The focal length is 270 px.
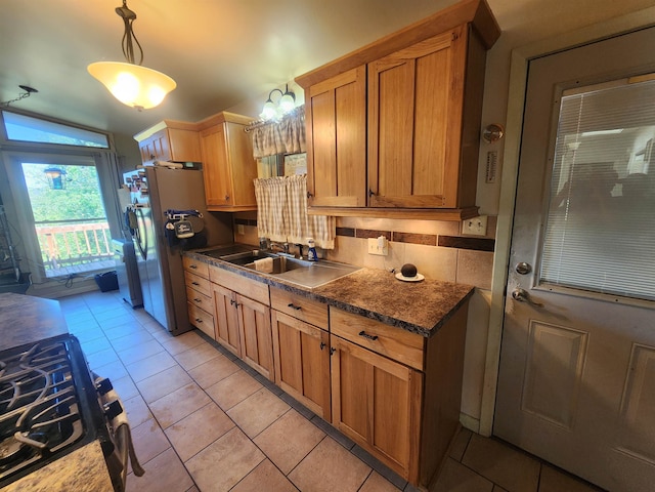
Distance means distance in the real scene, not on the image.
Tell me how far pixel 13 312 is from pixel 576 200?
2.69 metres

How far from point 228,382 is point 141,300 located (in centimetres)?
229

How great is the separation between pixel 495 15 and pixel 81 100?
4.32 meters

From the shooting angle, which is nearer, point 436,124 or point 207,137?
point 436,124

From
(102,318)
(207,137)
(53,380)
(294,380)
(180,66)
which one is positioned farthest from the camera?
(102,318)

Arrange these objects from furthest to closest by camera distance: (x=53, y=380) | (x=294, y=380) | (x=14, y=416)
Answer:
1. (x=294, y=380)
2. (x=53, y=380)
3. (x=14, y=416)

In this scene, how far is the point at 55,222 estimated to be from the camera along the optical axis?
4.10m

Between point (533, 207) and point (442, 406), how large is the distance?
108 centimetres

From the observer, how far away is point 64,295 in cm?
413

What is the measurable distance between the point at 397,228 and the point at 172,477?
6.13 ft

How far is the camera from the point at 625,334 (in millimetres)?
1160

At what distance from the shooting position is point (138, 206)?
107 inches

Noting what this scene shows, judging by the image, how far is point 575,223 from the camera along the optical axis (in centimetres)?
121

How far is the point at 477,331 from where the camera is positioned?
1544mm

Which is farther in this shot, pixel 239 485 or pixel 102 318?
pixel 102 318

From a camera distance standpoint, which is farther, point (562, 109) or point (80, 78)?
point (80, 78)

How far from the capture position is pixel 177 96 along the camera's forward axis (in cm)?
270

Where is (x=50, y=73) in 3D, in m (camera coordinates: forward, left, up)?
(2.71, 2.76, 1.72)

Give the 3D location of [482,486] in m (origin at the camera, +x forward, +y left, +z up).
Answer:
(1.35, -0.77, -1.19)

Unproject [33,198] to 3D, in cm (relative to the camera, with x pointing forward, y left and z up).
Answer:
(388, 422, 68)

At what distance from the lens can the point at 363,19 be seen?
4.94 ft

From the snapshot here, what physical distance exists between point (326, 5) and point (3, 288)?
4.83m

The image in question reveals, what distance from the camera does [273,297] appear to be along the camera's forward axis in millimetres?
1774
